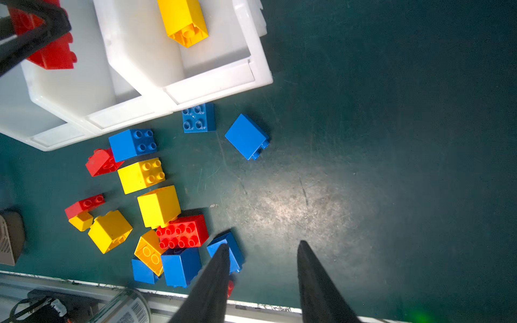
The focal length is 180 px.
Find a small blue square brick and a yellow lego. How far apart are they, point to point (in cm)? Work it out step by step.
Small blue square brick: at (245, 135), depth ≈ 20.1 cm
Yellow lego: at (182, 15), depth ≈ 18.3 cm
Difference across the image ≈ 12.9 cm
Depth difference = 20.1 - 18.3 = 1.8 cm
Total distance = √(difference across the image² + depth difference²) = √(12.9² + 1.8²) = 13.0 cm
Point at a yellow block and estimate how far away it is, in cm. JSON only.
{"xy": [110, 229], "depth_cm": 26.2}
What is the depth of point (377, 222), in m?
0.186
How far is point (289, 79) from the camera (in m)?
0.195
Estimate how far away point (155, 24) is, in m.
0.191
